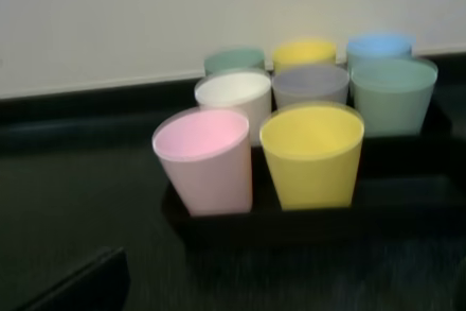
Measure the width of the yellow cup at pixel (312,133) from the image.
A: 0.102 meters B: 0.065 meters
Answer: B
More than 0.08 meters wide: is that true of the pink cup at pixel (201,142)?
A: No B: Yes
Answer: A
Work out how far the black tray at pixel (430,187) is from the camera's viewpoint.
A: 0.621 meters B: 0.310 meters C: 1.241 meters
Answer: B
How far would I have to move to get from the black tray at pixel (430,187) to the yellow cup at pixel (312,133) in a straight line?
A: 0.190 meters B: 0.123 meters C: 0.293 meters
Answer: B
